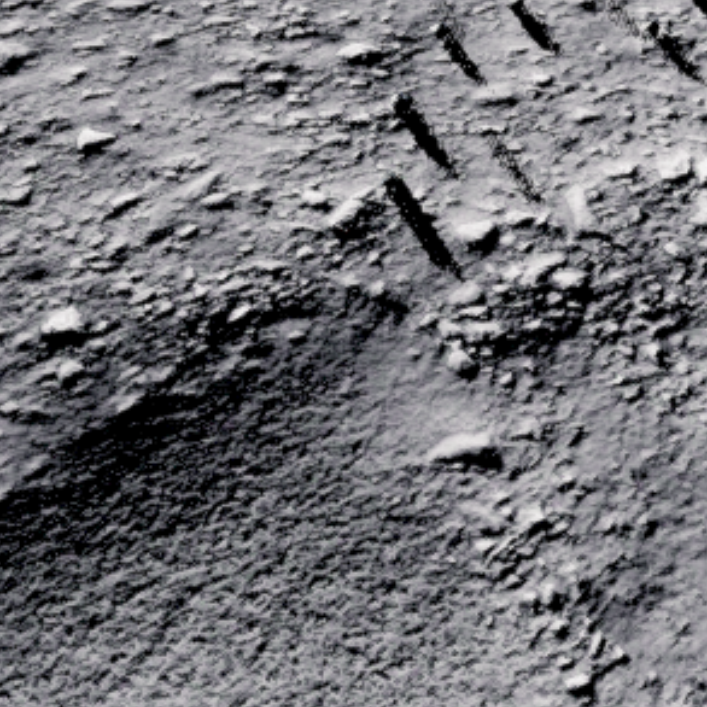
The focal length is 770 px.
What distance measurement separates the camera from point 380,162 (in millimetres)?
1629

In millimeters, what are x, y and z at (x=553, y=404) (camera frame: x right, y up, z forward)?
(326, -82, 1202)

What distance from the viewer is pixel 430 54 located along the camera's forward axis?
1.88 m

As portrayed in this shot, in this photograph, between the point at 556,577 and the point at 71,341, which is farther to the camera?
the point at 71,341

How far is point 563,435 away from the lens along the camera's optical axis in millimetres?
1164

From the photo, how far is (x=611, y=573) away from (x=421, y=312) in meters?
0.56

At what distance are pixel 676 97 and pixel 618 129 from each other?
0.65 feet

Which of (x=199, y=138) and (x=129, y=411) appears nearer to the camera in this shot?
(x=129, y=411)

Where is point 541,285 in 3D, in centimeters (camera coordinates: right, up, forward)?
(35, 12, 137)

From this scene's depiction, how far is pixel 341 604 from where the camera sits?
1046 mm

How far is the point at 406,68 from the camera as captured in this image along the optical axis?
6.05 ft

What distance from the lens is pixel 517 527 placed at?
1.08m

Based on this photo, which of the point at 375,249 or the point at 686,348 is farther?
the point at 375,249

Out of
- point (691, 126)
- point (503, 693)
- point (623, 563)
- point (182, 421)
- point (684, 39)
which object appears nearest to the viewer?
point (503, 693)

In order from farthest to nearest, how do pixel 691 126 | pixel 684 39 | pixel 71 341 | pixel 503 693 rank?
pixel 684 39
pixel 691 126
pixel 71 341
pixel 503 693

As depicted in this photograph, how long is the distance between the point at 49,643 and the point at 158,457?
0.92 feet

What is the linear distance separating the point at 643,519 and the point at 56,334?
3.27ft

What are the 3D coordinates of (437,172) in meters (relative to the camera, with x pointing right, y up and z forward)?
(0.18, 0.37, 1.59)

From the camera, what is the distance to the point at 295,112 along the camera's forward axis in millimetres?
1763

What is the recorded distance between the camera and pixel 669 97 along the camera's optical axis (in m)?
1.70

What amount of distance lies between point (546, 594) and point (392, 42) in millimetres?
1425

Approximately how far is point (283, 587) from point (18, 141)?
3.82 ft

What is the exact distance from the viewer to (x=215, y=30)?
2000 mm
